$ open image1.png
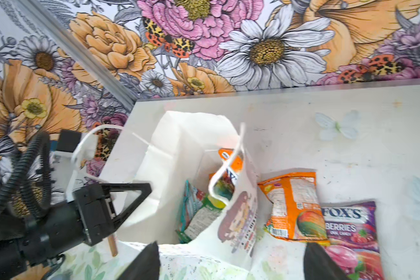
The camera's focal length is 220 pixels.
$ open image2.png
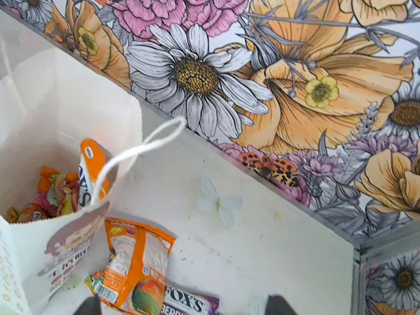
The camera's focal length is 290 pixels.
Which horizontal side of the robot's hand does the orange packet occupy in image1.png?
Right.

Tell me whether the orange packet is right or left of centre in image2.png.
Left.

